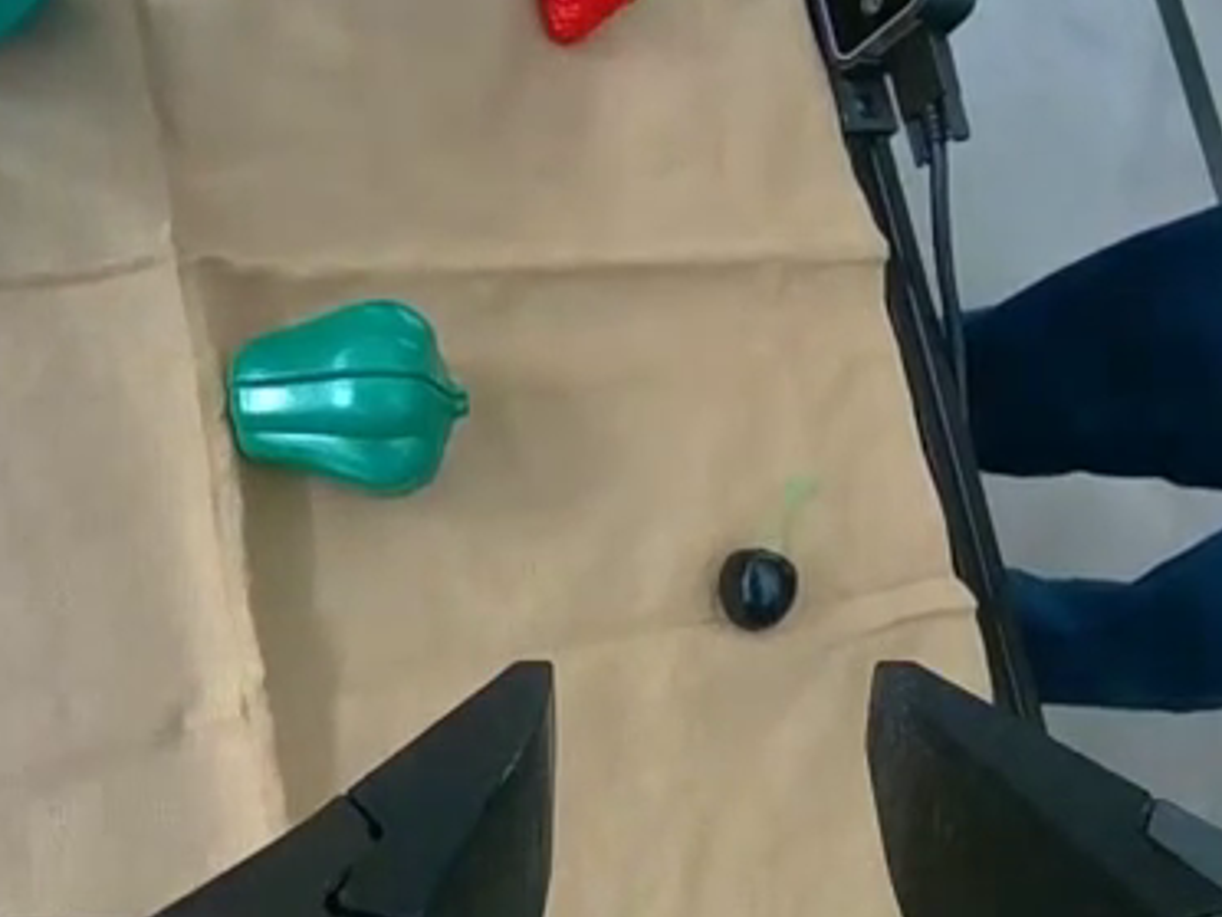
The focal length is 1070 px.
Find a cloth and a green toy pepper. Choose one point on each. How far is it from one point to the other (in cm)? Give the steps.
Cloth: pixel (96, 639), depth ~ 25.4 cm
Green toy pepper: pixel (346, 402), depth ~ 26.1 cm
Difference in the image plane ~ 8.2 cm
Depth difference = 26.1 - 25.4 = 0.7 cm
Distance = sqrt(difference in the image plane**2 + depth difference**2) = sqrt(8.2**2 + 0.7**2) = 8.2 cm
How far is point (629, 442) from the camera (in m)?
0.32
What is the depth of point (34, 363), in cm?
26.1
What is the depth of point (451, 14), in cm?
32.7
